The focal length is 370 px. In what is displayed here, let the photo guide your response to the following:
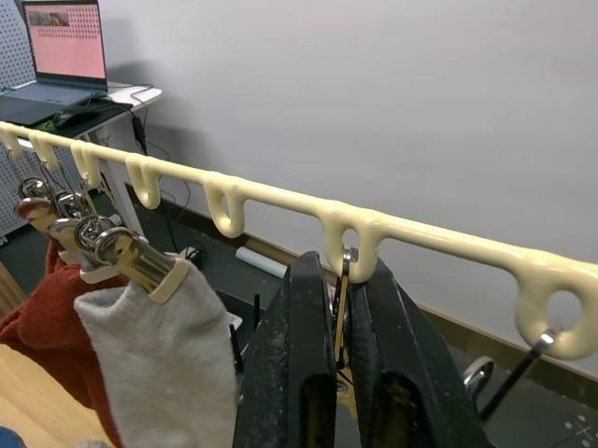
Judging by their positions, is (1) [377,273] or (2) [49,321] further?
(2) [49,321]

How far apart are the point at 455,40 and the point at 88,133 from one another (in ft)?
2.77

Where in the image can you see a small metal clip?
[342, 308]

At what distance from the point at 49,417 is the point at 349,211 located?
36.0 cm

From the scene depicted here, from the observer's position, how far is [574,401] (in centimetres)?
90.5

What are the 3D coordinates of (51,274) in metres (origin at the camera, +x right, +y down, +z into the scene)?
(-0.130, 0.028, 0.191)

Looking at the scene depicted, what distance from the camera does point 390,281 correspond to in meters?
0.08

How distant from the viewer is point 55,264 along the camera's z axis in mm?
194

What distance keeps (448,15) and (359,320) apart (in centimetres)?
73.5

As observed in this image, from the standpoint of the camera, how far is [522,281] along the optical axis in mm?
70

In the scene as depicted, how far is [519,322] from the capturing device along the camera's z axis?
0.07 metres

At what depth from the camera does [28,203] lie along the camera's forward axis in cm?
14.6

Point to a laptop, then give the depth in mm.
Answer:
[66,42], 1091 mm

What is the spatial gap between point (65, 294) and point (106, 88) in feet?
3.59

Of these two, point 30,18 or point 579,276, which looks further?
point 30,18

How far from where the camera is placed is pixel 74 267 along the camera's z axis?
184 millimetres

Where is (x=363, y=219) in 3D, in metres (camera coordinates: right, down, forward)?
(0.014, 0.000, 0.079)

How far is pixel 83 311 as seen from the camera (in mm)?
166

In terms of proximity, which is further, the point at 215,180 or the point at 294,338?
the point at 215,180
